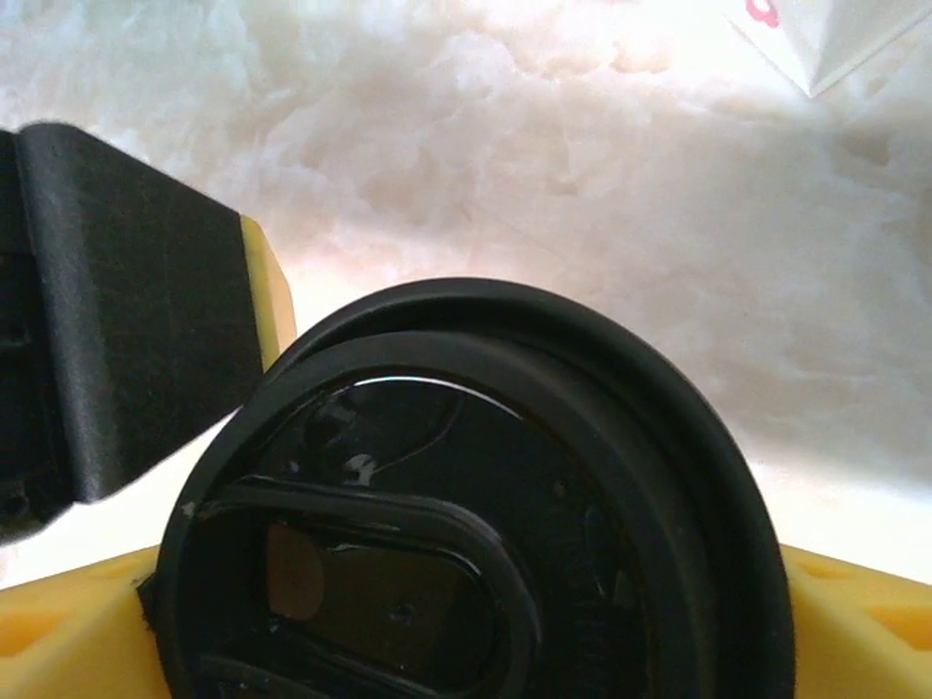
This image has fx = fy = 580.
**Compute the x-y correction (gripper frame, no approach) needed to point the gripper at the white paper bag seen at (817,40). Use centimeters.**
8.9 cm right and 8.2 cm up

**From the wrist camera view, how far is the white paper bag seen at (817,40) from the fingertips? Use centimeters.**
15.3 cm

